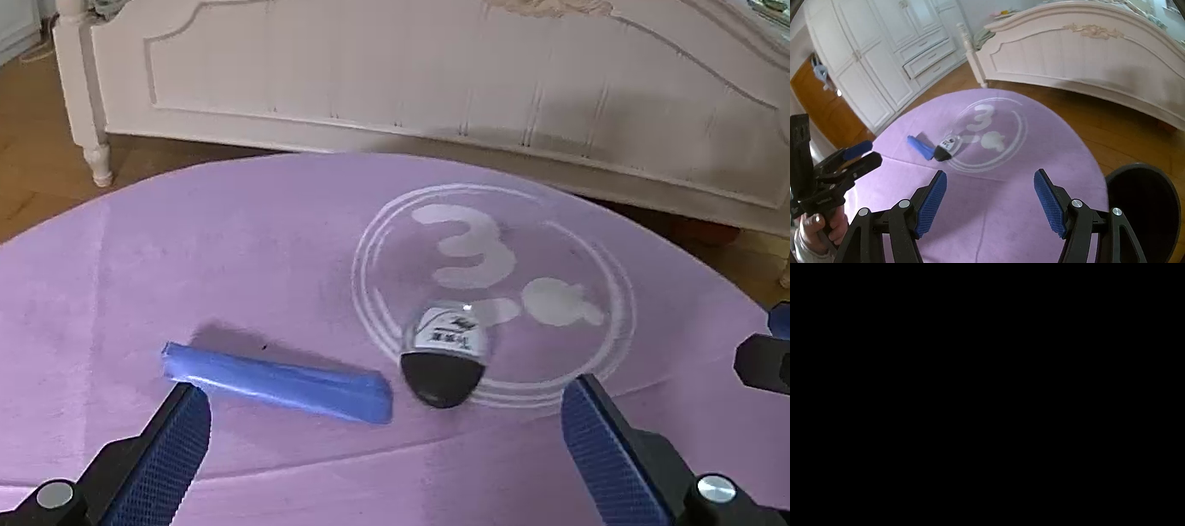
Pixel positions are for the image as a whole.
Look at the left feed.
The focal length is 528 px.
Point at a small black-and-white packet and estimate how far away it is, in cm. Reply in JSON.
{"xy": [445, 353], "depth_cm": 22.0}
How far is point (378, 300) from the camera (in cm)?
25.9
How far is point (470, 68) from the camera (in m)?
0.958
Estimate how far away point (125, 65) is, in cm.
100.9
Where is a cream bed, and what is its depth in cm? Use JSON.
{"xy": [467, 55], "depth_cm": 94.0}
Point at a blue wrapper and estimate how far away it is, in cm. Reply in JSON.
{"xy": [279, 384], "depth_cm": 20.5}
